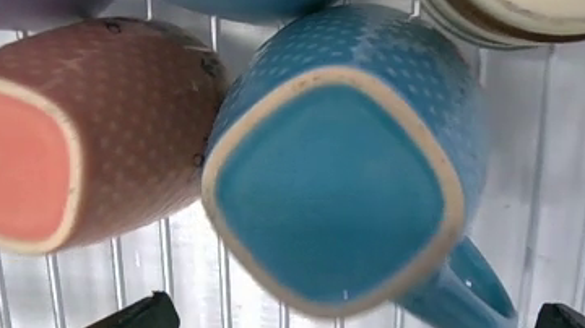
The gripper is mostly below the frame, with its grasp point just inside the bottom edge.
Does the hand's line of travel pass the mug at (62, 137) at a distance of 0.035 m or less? No
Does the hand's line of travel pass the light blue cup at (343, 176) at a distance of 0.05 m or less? Yes
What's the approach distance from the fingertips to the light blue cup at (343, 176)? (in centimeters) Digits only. 1.2
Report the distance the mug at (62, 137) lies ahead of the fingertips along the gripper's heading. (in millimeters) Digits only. 29
